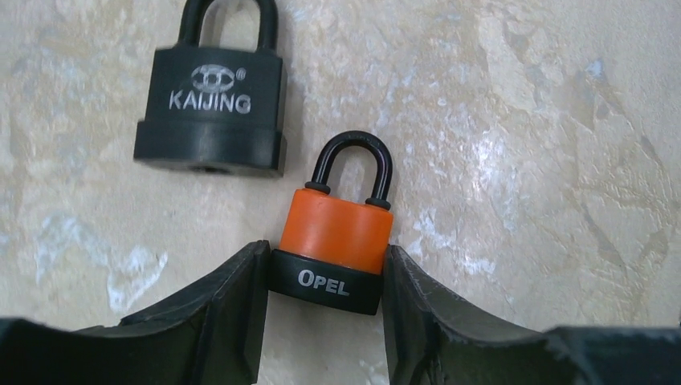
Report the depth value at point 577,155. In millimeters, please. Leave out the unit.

159

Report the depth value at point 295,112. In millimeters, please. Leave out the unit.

158

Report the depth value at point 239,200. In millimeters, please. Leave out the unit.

155

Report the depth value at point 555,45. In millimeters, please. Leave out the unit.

162

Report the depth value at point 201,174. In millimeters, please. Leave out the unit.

156

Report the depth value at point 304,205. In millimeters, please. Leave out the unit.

136

